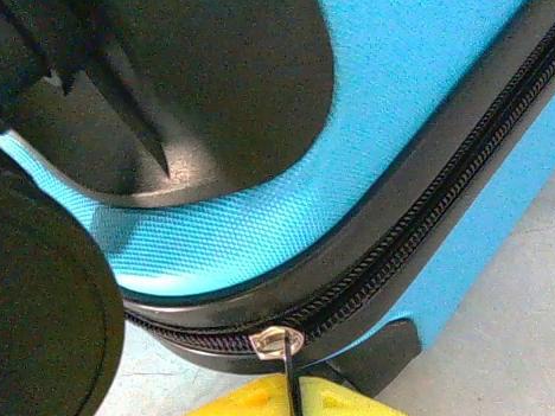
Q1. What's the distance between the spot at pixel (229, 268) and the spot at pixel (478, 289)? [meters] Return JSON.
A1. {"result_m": 0.152}

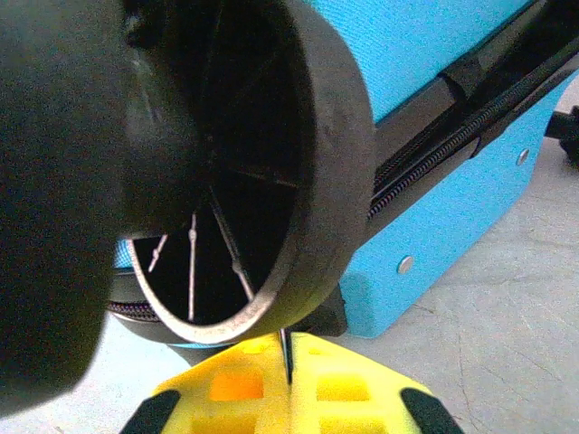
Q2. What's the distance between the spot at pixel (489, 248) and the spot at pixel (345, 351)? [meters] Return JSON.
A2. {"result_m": 0.181}

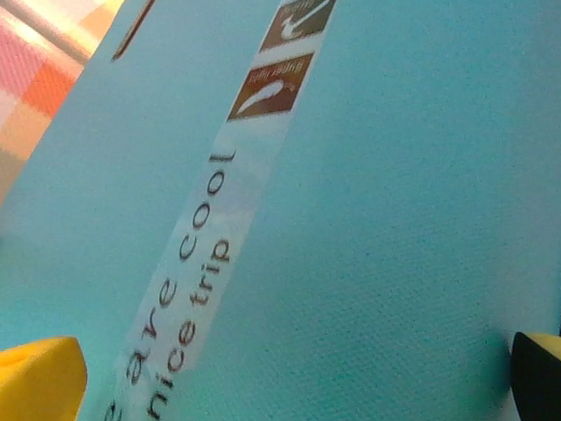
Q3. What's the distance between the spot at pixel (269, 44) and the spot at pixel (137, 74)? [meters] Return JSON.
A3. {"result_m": 0.102}

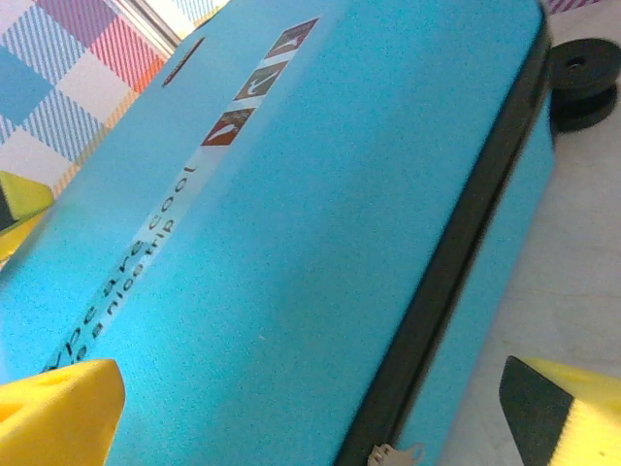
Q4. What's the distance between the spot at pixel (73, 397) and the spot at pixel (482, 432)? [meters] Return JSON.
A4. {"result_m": 0.236}

